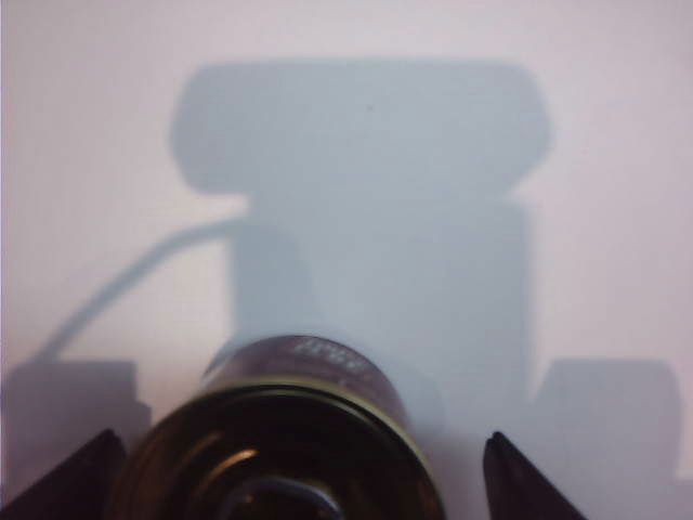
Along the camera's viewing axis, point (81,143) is 4 inches out.
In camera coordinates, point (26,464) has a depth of 4 inches.
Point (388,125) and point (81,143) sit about 3 inches from each other.
